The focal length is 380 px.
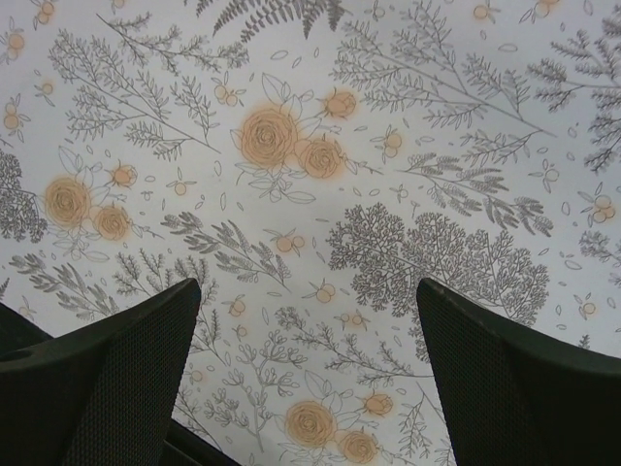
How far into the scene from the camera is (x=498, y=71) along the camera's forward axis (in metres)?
0.25

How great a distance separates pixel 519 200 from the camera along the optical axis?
255 millimetres

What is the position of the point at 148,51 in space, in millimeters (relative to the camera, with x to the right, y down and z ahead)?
(-119, -136, 278)

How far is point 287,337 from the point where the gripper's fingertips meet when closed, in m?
0.15

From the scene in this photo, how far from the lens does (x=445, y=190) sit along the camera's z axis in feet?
0.86

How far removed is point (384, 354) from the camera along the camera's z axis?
28.0 cm

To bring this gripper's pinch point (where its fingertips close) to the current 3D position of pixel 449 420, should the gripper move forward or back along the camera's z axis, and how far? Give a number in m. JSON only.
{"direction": "back", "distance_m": 0.034}

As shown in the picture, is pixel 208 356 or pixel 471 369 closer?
pixel 471 369

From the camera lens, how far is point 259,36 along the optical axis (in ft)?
0.87

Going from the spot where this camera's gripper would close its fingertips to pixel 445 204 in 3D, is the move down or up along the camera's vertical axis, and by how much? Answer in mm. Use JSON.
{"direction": "up", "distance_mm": 42}

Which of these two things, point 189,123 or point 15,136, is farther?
point 15,136

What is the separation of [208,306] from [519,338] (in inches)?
9.65

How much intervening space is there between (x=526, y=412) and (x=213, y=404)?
279 millimetres

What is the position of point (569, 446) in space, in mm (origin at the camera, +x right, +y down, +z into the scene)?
(43, 35, 63)

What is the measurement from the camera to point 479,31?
246 mm

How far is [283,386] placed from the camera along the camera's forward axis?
294 mm

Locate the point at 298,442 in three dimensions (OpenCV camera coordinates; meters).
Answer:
(-0.010, 0.161, 0.298)

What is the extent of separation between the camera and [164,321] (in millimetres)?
113

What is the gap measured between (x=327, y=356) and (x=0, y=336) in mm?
283

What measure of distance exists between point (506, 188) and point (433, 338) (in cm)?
16.8

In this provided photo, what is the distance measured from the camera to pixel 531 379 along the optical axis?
0.07m

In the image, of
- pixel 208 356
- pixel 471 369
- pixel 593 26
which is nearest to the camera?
pixel 471 369

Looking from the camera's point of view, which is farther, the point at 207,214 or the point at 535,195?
the point at 207,214

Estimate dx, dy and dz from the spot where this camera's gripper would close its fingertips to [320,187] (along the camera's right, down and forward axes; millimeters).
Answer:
(8, -54, 123)

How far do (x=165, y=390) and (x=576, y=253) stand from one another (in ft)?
0.87

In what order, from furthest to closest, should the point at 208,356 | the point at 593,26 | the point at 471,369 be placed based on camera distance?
the point at 208,356 → the point at 593,26 → the point at 471,369

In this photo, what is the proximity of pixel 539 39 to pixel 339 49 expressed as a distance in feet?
0.42
